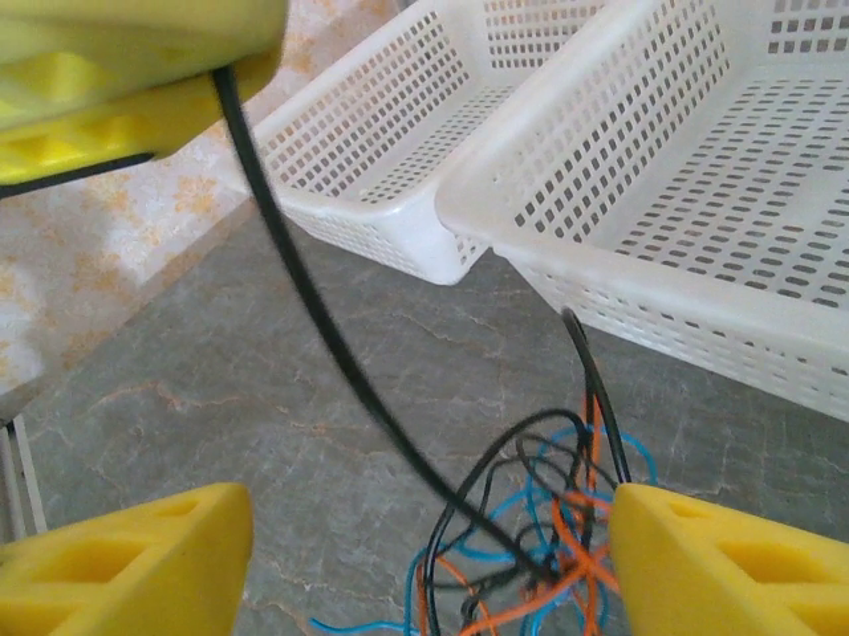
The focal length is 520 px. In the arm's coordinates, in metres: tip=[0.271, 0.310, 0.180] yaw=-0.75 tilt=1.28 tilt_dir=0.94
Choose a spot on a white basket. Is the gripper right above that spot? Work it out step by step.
White basket: pixel (661, 186)
Spot straight below the gripper: below the picture
Gap right in the picture ≈ 0.112 m
Gap up in the picture ≈ 0.274 m
Picture right, in the arm's axes = (cos(yaw), sin(yaw)) = (cos(-0.75), sin(-0.75)) = (0.732, -0.682)
Picture up, in the arm's axes = (-sin(yaw), cos(yaw)) = (0.682, 0.732)
Move = gap right × picture right + gap up × picture up = 0.112 × (0.732, -0.682) + 0.274 × (0.682, 0.732) = (0.269, 0.124) m
New position = tip + move = (0.271, 0.310) + (0.269, 0.124) = (0.540, 0.434) m
Distance to move = √(0.269² + 0.124²) = 0.296 m
Lined up (within 0.02 m)? 0.296 ≥ 0.02, so no
